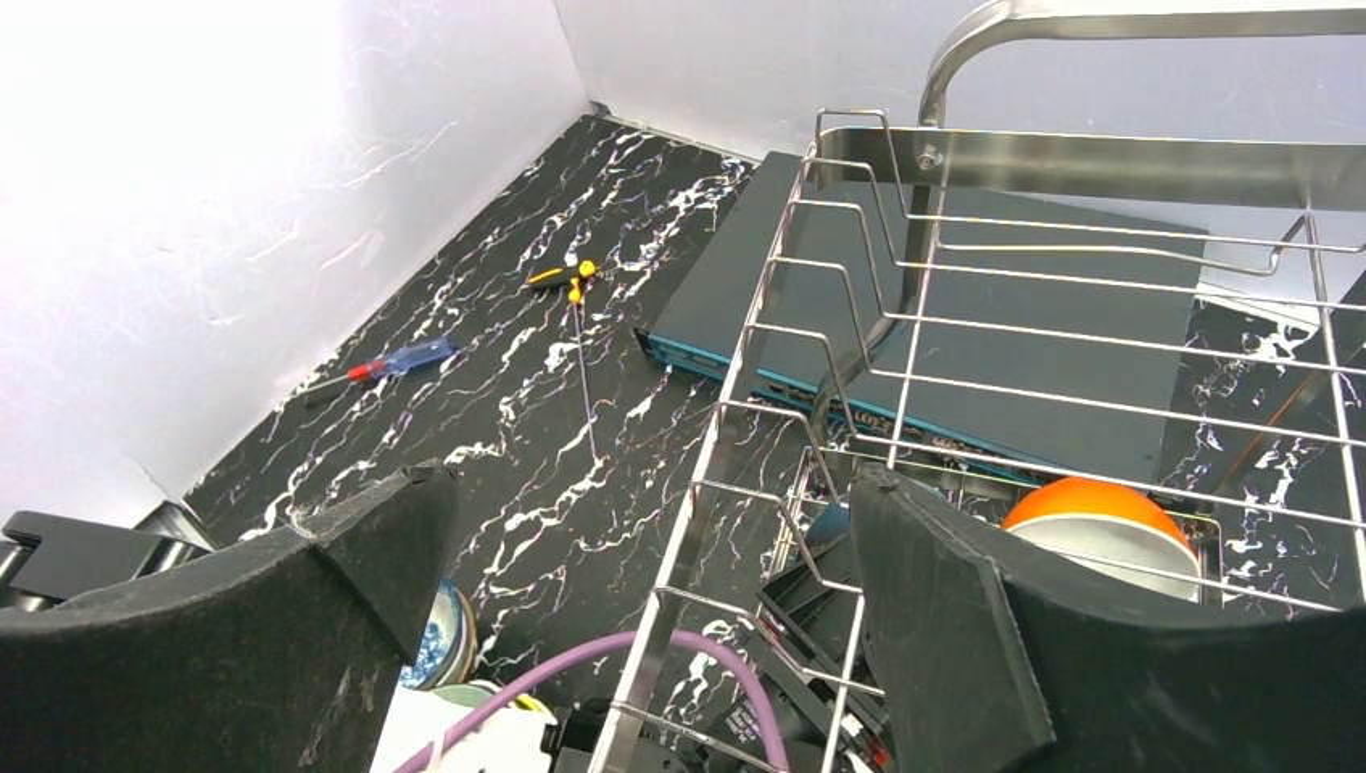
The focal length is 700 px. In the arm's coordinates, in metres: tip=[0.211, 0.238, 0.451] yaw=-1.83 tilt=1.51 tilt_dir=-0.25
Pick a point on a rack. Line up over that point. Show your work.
Rack: pixel (1278, 176)
Going straight down, the gripper lands at: (776, 720)
Gap right in the image: about 0.220 m
Gap up in the image: about 0.141 m
Image right, in the arm's axes = (cos(yaw), sin(yaw)) = (cos(-1.83), sin(-1.83)) = (-0.256, -0.967)
Image up, in the arm's axes = (-sin(yaw), cos(yaw)) = (0.967, -0.256)
Move = gap right * image right + gap up * image up = 0.220 * (-0.256, -0.967) + 0.141 * (0.967, -0.256) = (0.080, -0.249) m
Target = tip + move = (0.211, 0.238) + (0.080, -0.249) = (0.291, -0.011) m
Distance to move = sqrt(0.080^2 + (-0.249)^2) = 0.262 m
Already lined up (within 0.02 m)? 0.262 >= 0.02, so no
